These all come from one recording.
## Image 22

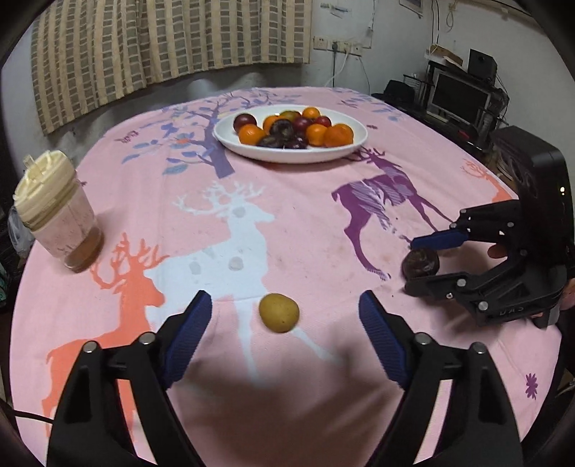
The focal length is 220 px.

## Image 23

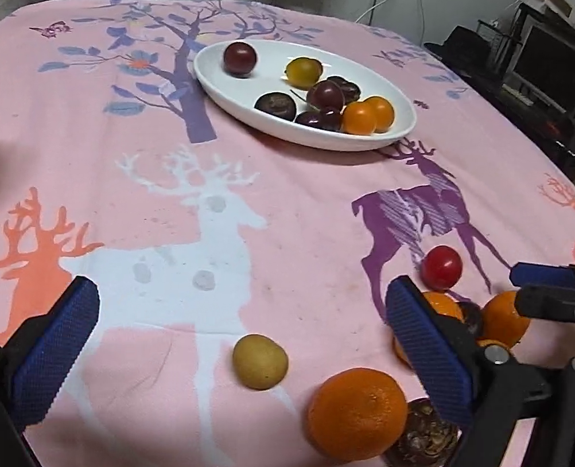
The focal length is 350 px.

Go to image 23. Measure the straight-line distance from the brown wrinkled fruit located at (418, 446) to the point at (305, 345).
84 millimeters.
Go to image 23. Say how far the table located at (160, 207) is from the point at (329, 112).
187 millimeters.
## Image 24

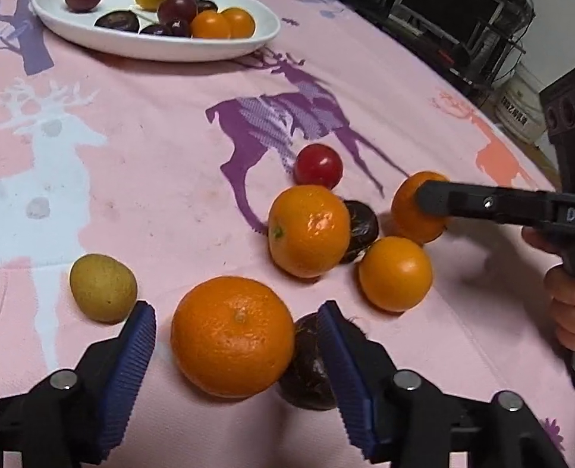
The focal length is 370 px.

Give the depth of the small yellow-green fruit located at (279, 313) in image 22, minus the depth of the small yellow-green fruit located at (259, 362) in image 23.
-21 millimeters.
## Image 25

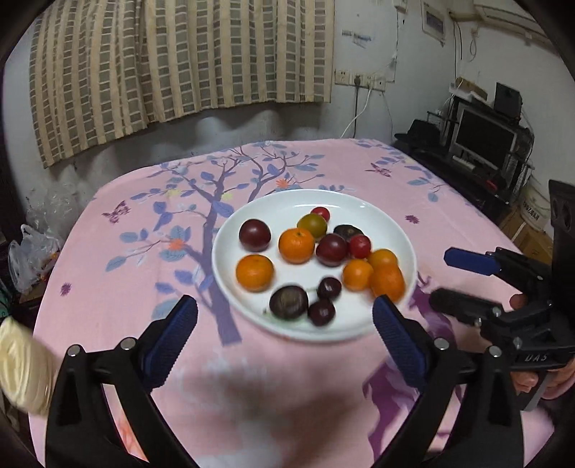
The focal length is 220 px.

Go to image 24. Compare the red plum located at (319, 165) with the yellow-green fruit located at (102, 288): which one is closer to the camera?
The yellow-green fruit.
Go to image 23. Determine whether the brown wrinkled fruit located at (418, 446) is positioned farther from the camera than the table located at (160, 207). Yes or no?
No.
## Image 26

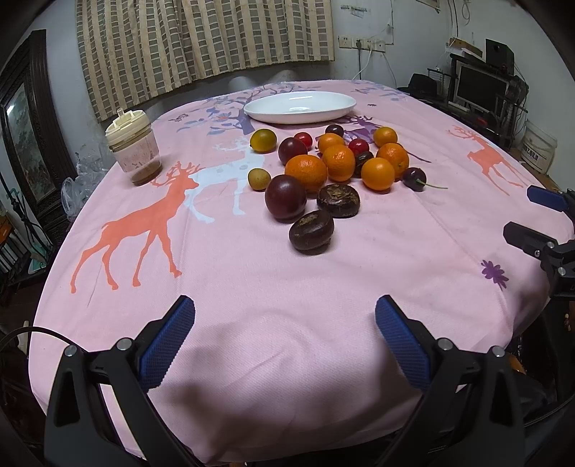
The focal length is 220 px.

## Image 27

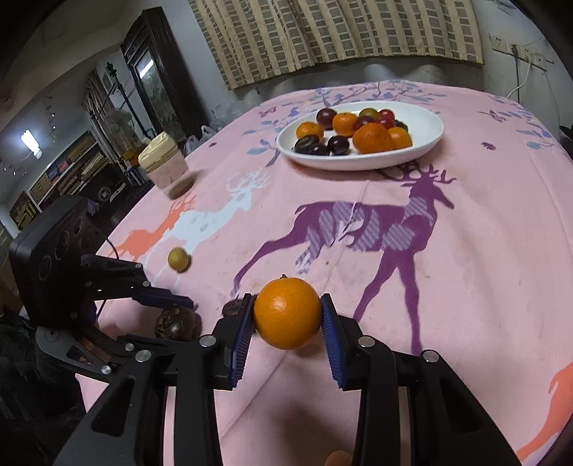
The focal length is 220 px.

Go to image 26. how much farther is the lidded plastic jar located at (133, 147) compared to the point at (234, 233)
58 millimeters.
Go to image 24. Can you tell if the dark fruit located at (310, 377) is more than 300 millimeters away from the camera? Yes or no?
No.
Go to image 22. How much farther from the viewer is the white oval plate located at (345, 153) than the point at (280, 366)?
151 millimeters.
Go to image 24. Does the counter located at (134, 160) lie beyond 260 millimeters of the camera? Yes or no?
No.
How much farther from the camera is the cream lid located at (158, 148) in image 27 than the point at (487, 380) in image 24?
140 millimeters.
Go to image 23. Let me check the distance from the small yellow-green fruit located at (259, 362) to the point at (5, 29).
584 millimeters.
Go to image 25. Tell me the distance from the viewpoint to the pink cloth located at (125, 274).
253 millimeters.
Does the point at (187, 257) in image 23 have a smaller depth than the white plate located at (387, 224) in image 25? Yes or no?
Yes.
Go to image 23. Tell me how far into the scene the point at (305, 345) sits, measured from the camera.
188 millimeters.
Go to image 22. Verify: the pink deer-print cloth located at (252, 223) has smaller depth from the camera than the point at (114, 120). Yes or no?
Yes.
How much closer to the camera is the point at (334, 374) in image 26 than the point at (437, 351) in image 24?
76 millimeters.
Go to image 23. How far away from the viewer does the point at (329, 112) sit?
323 millimeters.
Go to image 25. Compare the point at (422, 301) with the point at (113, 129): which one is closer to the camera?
The point at (422, 301).
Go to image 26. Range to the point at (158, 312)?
156 millimeters.
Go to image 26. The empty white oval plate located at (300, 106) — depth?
483 millimeters.
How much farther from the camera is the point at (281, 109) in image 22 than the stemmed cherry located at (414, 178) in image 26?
201 millimeters.
